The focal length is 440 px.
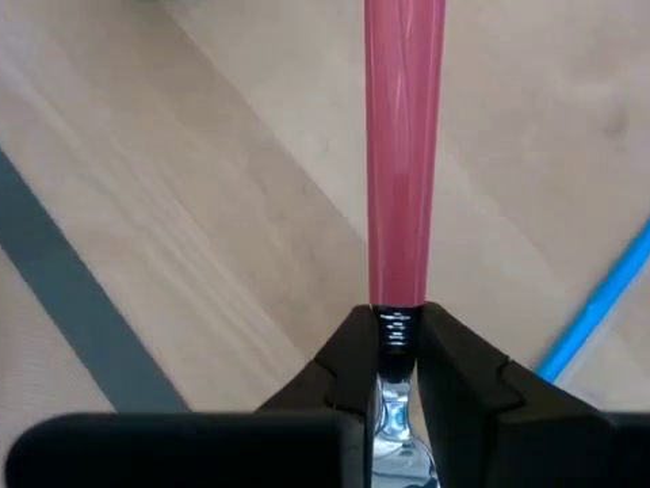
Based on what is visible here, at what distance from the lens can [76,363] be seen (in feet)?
0.604

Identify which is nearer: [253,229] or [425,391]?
[425,391]

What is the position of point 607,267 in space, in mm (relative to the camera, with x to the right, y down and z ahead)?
(105, 9, 156)

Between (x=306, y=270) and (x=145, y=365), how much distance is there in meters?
0.076

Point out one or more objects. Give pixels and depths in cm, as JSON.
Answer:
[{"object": "handle", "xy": [398, 149], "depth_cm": 9.1}]

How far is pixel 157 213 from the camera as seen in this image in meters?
0.185

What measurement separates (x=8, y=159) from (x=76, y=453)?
207mm

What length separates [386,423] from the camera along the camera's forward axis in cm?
10.2

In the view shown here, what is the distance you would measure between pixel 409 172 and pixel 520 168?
0.093m

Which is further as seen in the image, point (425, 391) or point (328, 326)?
point (328, 326)

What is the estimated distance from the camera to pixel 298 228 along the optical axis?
176mm

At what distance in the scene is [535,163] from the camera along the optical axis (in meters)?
0.164

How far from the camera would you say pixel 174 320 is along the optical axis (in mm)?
180

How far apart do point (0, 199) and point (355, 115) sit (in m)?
0.158

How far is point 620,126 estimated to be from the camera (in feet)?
0.525

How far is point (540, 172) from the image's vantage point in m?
0.163

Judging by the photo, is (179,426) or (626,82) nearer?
(179,426)

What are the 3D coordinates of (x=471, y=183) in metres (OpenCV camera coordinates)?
(0.057, -0.023, 0.167)
